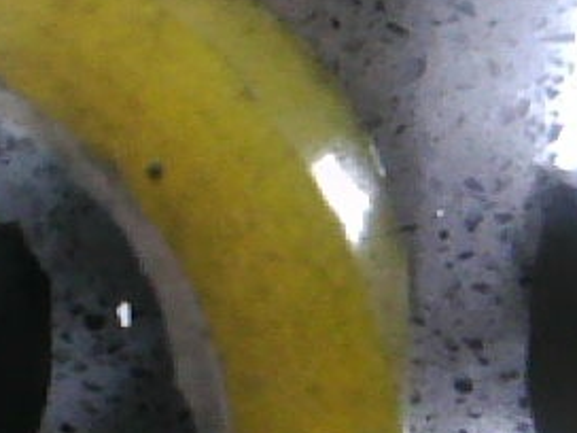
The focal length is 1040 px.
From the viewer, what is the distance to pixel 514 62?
132 millimetres

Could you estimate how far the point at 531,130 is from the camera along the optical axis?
5.25 inches

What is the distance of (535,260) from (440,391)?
2.2cm

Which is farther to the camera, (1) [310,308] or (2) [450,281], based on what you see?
(2) [450,281]

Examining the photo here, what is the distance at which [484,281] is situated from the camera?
13.8cm

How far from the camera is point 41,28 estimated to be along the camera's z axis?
9.0 centimetres

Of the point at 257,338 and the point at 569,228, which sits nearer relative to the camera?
the point at 257,338

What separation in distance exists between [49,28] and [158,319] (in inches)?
2.49

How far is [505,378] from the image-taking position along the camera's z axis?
140 millimetres

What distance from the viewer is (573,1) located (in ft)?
0.42

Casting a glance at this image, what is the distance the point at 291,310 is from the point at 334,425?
0.035 ft

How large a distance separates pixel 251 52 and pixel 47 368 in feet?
0.15

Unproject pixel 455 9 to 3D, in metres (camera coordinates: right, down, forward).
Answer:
(0.022, -0.027, 0.132)

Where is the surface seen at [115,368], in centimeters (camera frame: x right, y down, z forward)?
(-2.4, 2.0, 14.8)

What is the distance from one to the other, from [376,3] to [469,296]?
4.0cm

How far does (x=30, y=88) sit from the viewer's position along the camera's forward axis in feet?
0.30

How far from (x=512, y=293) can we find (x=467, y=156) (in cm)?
1.9

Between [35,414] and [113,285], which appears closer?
[35,414]

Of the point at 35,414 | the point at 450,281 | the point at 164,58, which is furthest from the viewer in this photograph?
the point at 450,281

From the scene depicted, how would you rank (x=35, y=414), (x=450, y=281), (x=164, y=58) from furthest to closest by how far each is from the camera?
(x=450, y=281) → (x=35, y=414) → (x=164, y=58)

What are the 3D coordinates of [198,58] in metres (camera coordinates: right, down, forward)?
(-0.008, -0.014, 0.089)

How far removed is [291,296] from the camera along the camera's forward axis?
9.2 centimetres

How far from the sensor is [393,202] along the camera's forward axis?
0.14 meters
